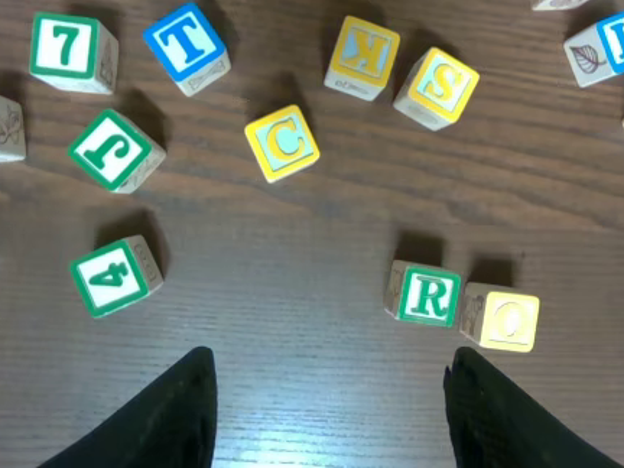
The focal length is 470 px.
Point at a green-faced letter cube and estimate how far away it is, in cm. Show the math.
Pixel: (117, 273)
Endpoints: (104, 247), (130, 303)
Size in pixels = √((130 − 104)² + (303 − 247)²) = 62 px
Physical size ≈ 3.0 cm
Depth = focal length × physical size / size in pixels = 470 × 3.0 / 62 = 22.7 cm
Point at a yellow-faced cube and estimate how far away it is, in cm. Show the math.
Pixel: (282, 140)
Endpoints: (270, 114), (295, 172)
Size in pixels = √((295 − 270)² + (172 − 114)²) = 63 px
Physical size ≈ 3.1 cm
Depth = focal length × physical size / size in pixels = 470 × 3.1 / 63 = 23.1 cm
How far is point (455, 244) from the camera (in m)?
0.275
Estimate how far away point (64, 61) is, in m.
0.221
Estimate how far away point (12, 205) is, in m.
0.246
